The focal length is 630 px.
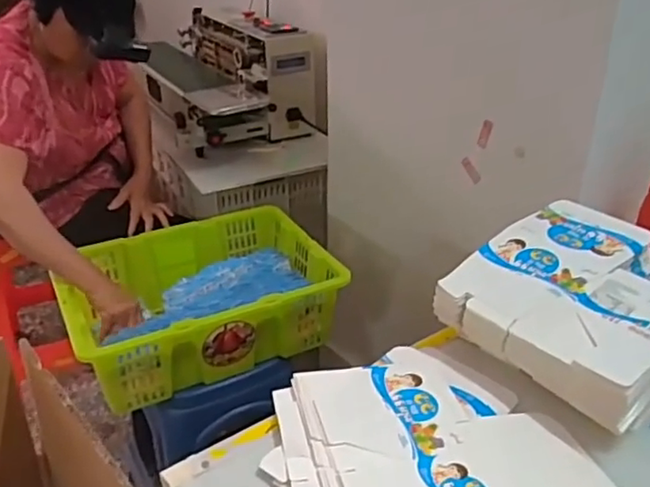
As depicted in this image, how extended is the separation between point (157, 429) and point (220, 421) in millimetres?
115

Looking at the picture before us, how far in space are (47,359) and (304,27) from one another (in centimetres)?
112.5

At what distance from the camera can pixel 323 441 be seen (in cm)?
63.0

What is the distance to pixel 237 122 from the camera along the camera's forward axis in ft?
5.042

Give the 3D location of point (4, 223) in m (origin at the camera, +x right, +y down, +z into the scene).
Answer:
(-0.564, -0.036, 1.099)

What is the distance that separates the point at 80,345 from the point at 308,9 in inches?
39.72

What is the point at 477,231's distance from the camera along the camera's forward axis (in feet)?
3.718

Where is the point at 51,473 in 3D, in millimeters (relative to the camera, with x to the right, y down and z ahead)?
(-224, 189, 511)

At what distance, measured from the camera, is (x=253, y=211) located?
4.549 feet

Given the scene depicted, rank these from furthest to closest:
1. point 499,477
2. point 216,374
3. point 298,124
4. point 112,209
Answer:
point 298,124 > point 112,209 > point 216,374 > point 499,477

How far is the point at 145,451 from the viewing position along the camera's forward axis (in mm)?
1302

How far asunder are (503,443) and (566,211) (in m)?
0.350

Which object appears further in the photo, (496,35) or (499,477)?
(496,35)

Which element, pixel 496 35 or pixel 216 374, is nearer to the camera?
pixel 496 35

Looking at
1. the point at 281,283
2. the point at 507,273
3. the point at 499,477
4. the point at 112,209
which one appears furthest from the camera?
the point at 112,209

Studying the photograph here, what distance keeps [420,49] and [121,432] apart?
3.725 ft

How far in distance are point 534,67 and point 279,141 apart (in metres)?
0.778

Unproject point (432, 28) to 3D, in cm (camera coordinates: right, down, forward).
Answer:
(18.9, -37.7, 110.1)

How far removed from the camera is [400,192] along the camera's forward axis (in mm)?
1288

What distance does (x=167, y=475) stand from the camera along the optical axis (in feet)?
2.060

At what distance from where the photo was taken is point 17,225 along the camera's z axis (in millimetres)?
1110

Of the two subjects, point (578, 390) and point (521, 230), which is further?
point (521, 230)

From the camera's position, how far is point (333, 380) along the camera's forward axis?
0.706 m
